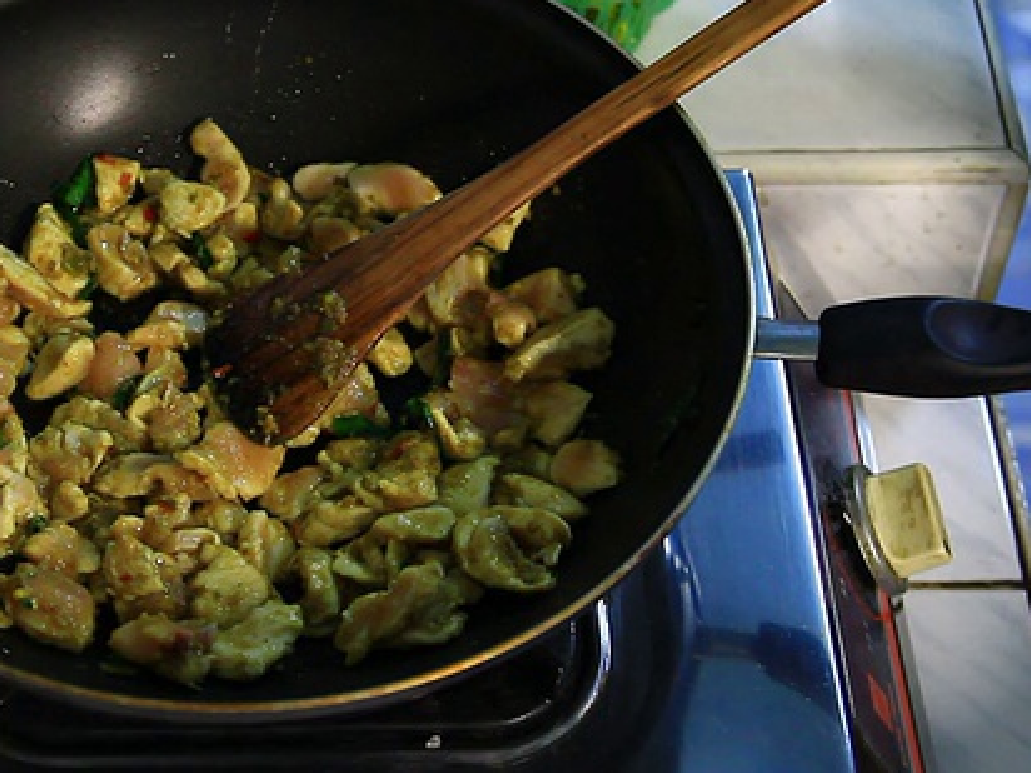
Question: Camera-to-wok rim range (inches)?
Answer: 24.5

Question: Depth reading at the cooked chicken piece @ (x=401, y=614) (inches)?
Answer: 26.8

Question: Guess how far the spot at (x=817, y=261) is from the lens. Answer in inches.
Answer: 35.7

Question: Say the depth of the stove control knob. Answer in inches.
Answer: 29.7

Question: distance camera the wok cooking food @ (x=138, y=96)
Answer in inches.
Answer: 31.5

Question: Estimate the true distance between the stove control knob @ (x=897, y=524) and the spot at (x=364, y=559). Answer in inches.
Answer: 7.0

Question: Need to know the nearer one: the spot at (x=36, y=416) or the spot at (x=912, y=353).
Answer: spot at (x=912, y=353)

